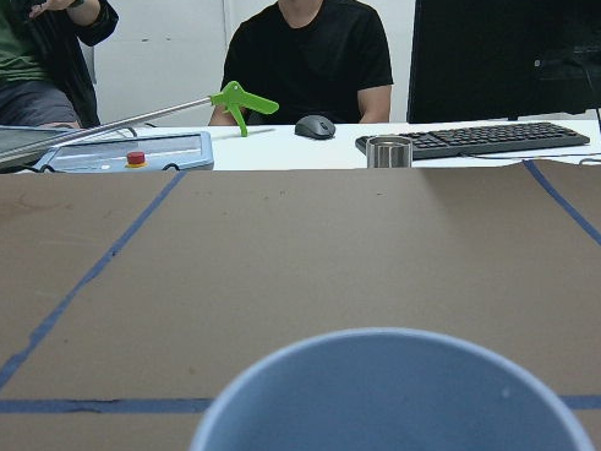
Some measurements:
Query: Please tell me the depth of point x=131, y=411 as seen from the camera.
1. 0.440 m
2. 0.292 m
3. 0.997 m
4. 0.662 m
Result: 2
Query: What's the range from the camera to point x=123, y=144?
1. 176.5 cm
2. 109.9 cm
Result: 2
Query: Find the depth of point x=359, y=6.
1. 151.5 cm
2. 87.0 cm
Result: 1
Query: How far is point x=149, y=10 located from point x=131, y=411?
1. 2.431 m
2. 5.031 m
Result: 1
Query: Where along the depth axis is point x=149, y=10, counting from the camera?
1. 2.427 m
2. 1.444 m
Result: 1
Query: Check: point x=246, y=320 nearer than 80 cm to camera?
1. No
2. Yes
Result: 2
